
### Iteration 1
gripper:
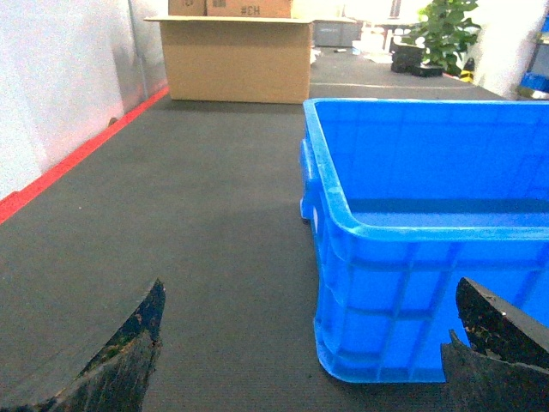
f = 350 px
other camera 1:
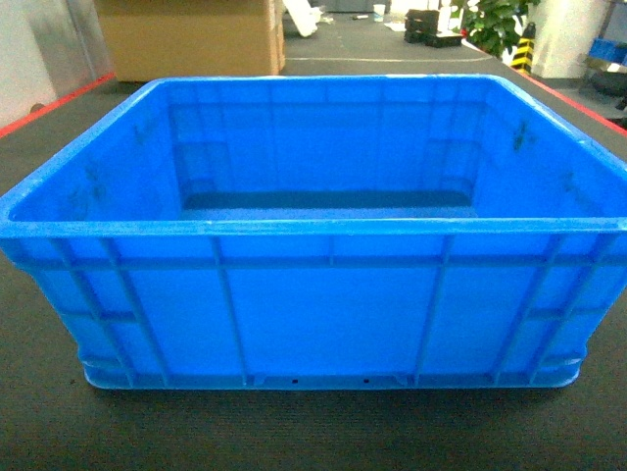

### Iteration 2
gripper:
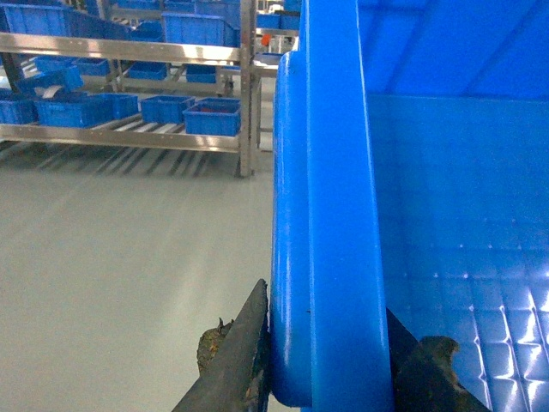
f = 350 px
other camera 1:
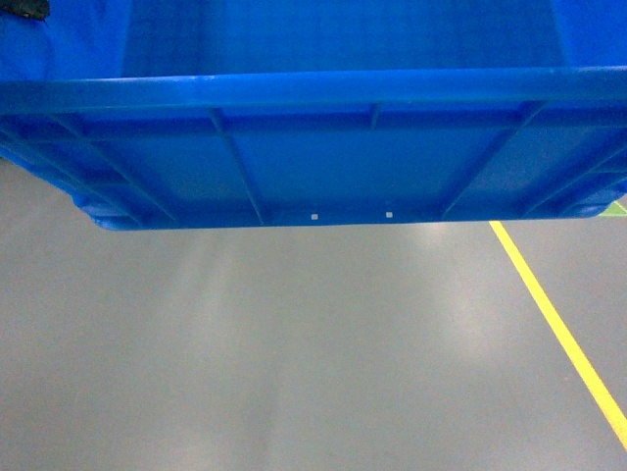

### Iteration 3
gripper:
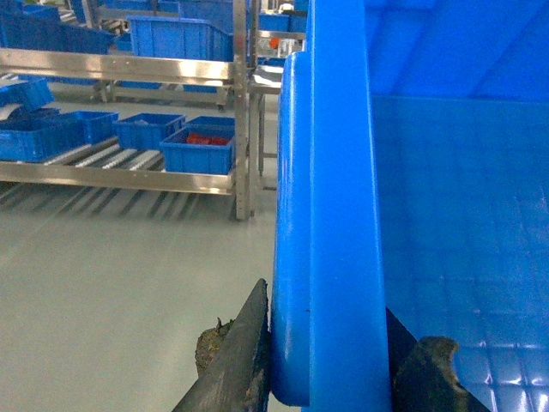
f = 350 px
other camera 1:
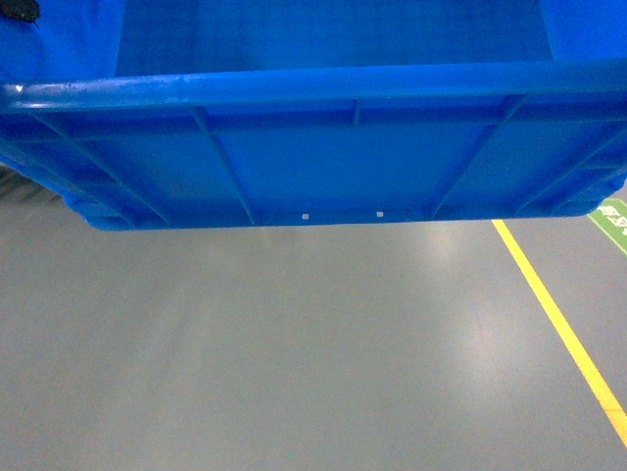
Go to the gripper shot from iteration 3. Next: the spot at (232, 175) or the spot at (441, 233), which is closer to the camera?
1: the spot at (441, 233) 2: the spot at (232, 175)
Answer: 1: the spot at (441, 233)
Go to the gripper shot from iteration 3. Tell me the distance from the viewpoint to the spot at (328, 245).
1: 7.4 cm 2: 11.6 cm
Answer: 1: 7.4 cm
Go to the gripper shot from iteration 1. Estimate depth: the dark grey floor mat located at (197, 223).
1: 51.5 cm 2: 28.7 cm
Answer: 1: 51.5 cm
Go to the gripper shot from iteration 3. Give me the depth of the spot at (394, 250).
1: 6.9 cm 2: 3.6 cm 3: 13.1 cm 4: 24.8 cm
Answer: 4: 24.8 cm
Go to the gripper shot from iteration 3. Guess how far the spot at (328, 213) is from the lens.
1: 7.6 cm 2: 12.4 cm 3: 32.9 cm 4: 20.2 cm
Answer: 1: 7.6 cm
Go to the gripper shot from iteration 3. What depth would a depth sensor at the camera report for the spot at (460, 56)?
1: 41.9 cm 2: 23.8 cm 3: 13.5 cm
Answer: 2: 23.8 cm
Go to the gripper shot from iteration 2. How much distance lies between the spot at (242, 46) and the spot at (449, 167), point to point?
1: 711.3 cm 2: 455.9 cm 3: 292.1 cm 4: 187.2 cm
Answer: 4: 187.2 cm
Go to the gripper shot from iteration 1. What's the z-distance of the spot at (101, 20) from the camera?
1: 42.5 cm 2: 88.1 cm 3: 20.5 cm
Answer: 2: 88.1 cm
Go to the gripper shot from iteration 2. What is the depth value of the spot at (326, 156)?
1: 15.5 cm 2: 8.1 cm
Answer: 2: 8.1 cm
